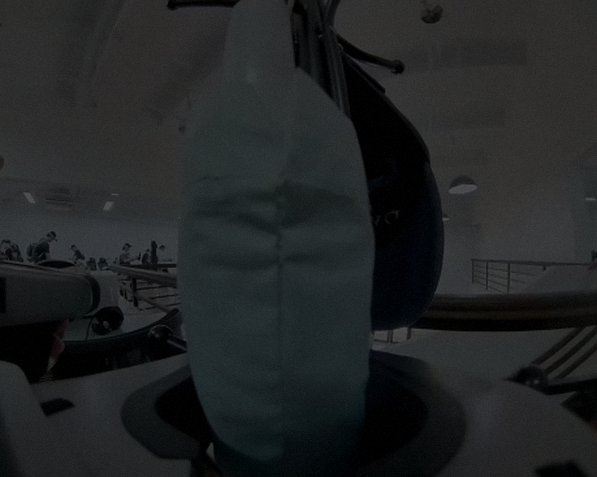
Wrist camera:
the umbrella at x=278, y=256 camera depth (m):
0.066
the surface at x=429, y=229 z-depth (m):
0.131
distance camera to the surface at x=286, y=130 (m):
0.074
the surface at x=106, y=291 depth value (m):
0.835
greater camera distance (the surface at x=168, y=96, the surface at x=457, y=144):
surface at x=457, y=144
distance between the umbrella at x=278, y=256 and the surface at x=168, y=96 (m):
3.715
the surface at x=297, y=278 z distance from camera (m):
0.067
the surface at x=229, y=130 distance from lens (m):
0.070
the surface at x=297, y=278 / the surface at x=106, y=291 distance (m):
1.401
